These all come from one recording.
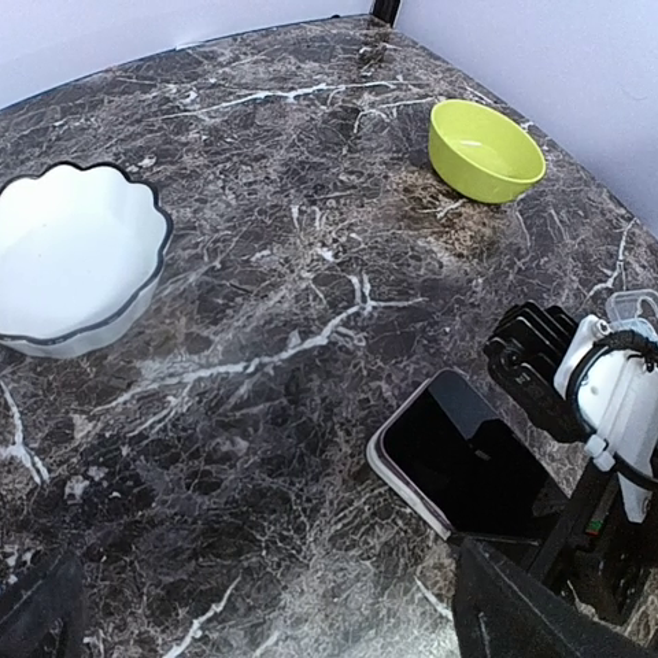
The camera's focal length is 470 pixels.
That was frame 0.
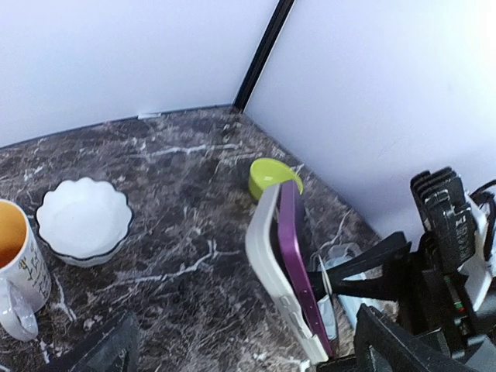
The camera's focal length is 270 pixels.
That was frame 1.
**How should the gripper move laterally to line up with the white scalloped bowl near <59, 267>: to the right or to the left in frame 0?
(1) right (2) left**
(2) left

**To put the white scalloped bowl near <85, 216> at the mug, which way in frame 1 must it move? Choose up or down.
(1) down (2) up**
(1) down

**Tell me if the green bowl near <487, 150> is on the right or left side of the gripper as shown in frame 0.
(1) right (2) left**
(1) right

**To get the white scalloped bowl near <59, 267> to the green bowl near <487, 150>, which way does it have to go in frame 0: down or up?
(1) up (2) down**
(1) up

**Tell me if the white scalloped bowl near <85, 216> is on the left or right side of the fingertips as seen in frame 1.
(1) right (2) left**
(2) left

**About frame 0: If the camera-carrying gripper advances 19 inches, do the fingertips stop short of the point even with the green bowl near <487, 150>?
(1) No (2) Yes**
(1) No

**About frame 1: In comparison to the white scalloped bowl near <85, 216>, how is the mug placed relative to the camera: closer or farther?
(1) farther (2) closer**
(2) closer

